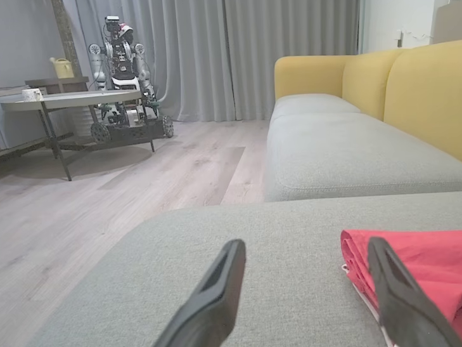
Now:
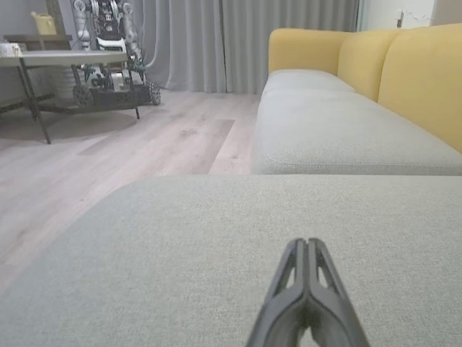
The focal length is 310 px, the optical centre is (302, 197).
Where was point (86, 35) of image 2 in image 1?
[102, 76]
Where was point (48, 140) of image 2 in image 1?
[69, 177]
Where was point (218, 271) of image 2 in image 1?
[241, 301]
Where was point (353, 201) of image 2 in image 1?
[366, 224]
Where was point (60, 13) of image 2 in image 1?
[77, 57]
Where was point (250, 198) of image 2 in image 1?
[267, 227]
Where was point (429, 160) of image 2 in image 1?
[440, 176]
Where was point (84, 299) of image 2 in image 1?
[116, 334]
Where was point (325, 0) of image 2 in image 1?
[326, 26]
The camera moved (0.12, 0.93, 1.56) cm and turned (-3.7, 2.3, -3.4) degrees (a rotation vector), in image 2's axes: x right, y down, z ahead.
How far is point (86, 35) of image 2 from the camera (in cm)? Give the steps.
Same point in image 1: (102, 76)
Lens distortion: too large to triangulate
Estimated depth ≈ 228.2 cm
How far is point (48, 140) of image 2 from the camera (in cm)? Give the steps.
Same point in image 1: (69, 177)
Lens distortion: too large to triangulate
Estimated depth ≈ 171.2 cm
